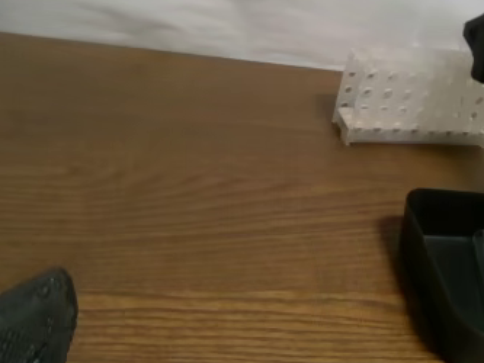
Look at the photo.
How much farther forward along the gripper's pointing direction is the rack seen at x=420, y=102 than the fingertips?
Around 391 millimeters to go.
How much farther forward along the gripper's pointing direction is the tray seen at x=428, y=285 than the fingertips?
Around 174 millimeters to go.
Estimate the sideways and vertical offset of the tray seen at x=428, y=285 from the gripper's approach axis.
The alignment correction needed for the tray seen at x=428, y=285 in the tool frame is 76 millimeters right and 169 millimeters down.
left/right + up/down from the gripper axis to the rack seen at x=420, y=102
To line the gripper up with the rack seen at x=420, y=102 in its own frame, it should move 101 millimeters right and 127 millimeters down.
